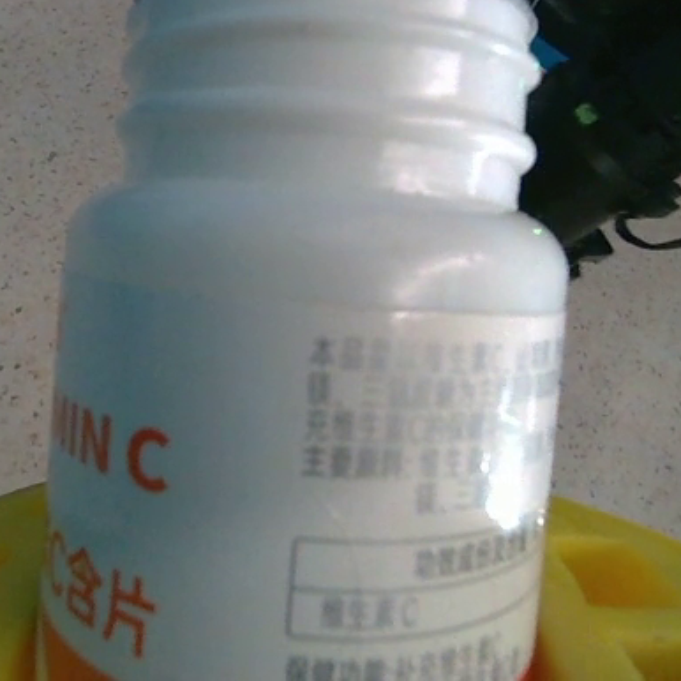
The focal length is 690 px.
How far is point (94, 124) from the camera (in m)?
0.369
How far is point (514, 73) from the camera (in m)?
0.058
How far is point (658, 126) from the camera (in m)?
0.217
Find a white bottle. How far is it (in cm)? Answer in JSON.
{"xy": [311, 323], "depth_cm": 4.8}
